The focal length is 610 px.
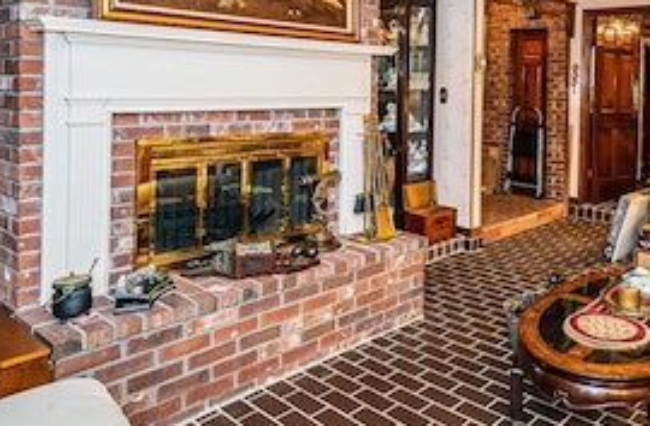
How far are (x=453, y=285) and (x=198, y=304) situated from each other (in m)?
2.05

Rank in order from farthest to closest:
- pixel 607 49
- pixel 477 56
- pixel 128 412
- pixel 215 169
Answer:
1. pixel 607 49
2. pixel 477 56
3. pixel 215 169
4. pixel 128 412

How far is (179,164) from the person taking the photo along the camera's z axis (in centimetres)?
329

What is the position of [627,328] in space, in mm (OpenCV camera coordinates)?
(1236, 478, 2335)

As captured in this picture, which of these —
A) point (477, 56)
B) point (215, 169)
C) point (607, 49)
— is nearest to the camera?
point (215, 169)

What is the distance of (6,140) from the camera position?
2988mm

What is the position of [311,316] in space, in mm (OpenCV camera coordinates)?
(-24, 518, 3320)

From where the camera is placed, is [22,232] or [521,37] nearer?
[22,232]

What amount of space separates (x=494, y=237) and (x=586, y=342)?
3.29m

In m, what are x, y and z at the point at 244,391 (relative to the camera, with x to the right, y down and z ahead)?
(-0.32, 0.81, 3.13)

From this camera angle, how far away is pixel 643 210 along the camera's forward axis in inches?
139

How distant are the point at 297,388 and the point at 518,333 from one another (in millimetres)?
1187

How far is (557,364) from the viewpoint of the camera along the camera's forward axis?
7.05 ft

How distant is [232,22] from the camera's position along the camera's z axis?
128 inches

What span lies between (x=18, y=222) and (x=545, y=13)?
553 centimetres

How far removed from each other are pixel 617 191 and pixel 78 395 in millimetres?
6083

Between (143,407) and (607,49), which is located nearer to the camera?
(143,407)

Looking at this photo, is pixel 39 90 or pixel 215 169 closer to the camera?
pixel 39 90

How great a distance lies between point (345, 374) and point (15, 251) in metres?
1.54

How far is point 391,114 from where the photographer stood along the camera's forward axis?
17.3 feet

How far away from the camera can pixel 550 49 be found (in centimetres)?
634

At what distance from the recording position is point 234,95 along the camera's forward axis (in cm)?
335

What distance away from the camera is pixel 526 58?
660cm
